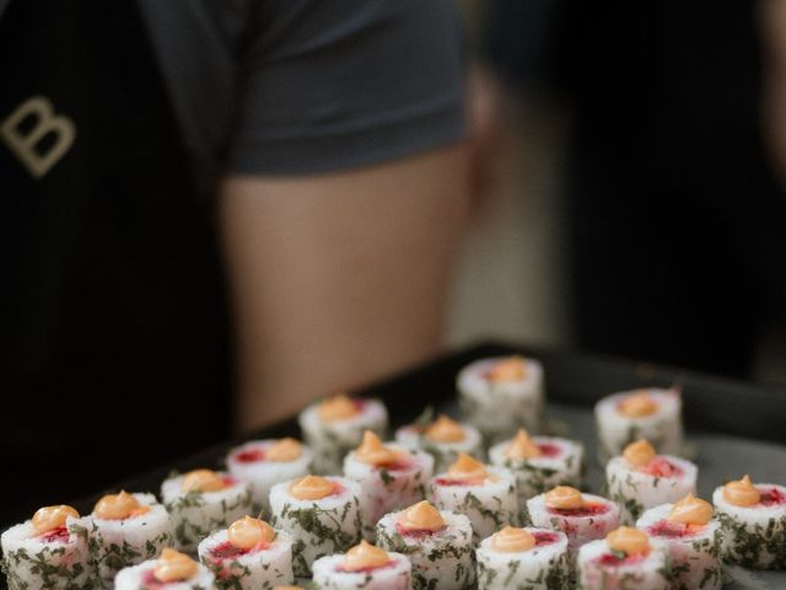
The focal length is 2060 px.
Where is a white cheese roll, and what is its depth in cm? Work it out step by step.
Pixel: (318, 521)
Opposite edges: (276, 527), (359, 505)
Apparent size = √((359 - 276)² + (527 - 505)²) = 86 px
Actual size ≈ 2.8 cm
Depth = focal length · actual size / apparent size = 2060 · 2.8 / 86 = 67.1 cm
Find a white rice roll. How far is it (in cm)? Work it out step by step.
Pixel: (387, 479)
Opposite edges: (360, 500), (426, 452)
Apparent size = √((426 - 360)² + (500 - 452)²) = 82 px
Actual size ≈ 2.8 cm
Depth = focal length · actual size / apparent size = 2060 · 2.8 / 82 = 70.3 cm
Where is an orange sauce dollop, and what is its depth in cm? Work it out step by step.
Pixel: (119, 507)
Opposite edges: (93, 508), (149, 507)
Apparent size = √((149 - 93)² + (508 - 507)²) = 56 px
Actual size ≈ 1.8 cm
Depth = focal length · actual size / apparent size = 2060 · 1.8 / 56 = 66.2 cm
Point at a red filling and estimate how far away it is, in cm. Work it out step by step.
Pixel: (581, 510)
Opposite edges: (549, 511), (608, 509)
Apparent size = √((608 - 549)² + (511 - 509)²) = 59 px
Actual size ≈ 1.9 cm
Depth = focal length · actual size / apparent size = 2060 · 1.9 / 59 = 66.3 cm
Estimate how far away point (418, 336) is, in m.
0.844
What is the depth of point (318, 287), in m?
0.812
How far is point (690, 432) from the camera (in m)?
0.790
